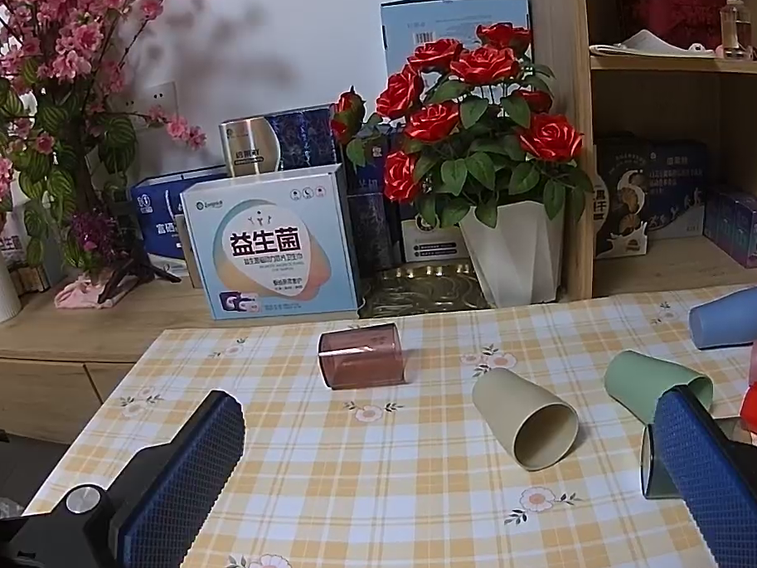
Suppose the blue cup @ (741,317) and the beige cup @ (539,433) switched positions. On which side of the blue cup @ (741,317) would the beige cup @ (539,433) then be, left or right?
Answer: right
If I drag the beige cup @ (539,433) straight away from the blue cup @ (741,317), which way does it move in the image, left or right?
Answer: left
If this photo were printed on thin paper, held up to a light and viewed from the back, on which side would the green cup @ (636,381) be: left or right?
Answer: left
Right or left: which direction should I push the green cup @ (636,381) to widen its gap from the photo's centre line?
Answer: right
